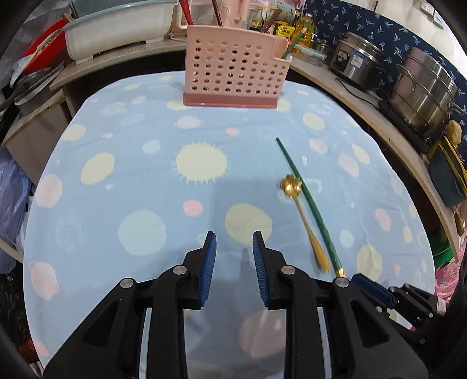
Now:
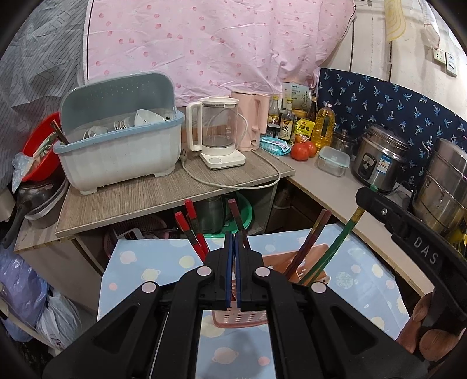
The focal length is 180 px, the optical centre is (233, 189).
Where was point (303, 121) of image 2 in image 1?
[284, 26]
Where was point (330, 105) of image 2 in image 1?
[310, 16]
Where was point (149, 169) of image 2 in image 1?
[143, 35]
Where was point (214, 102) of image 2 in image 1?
out of view
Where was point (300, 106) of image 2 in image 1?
[284, 19]
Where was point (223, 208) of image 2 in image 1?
hidden
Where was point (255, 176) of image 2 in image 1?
hidden
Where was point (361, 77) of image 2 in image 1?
[345, 4]
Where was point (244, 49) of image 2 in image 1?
out of view
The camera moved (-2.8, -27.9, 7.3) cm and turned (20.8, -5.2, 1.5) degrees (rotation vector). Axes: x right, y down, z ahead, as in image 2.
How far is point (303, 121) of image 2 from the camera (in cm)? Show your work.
Same point in image 1: (284, 26)
Lens distortion: too large to triangulate
Depth ≈ 85.9 cm
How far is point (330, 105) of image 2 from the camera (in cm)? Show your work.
Same point in image 1: (310, 16)
Lens distortion: too large to triangulate
Depth ≈ 72.5 cm
